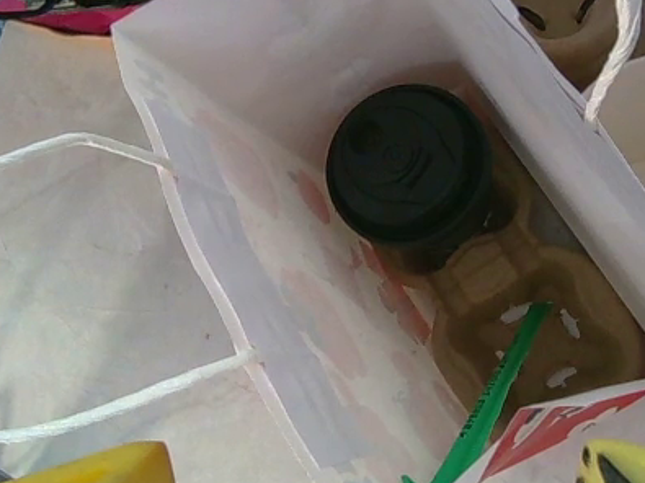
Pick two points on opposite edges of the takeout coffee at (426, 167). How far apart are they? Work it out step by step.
Actual size ≈ 8.5 cm
Endpoints: (344, 220), (484, 130)
Size in the image = √((484 − 344)² + (220 − 130)²) = 166 px
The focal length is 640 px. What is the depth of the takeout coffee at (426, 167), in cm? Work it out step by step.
Distance = focal length × actual size ÷ size in the image = 640 × 8.5 ÷ 166 = 32.8 cm
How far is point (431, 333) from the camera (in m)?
0.408
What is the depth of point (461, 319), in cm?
39.9
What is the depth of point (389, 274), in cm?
40.9
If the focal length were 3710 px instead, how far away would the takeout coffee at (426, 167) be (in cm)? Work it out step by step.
Distance = focal length × actual size ÷ size in the image = 3710 × 8.5 ÷ 166 = 190.0 cm
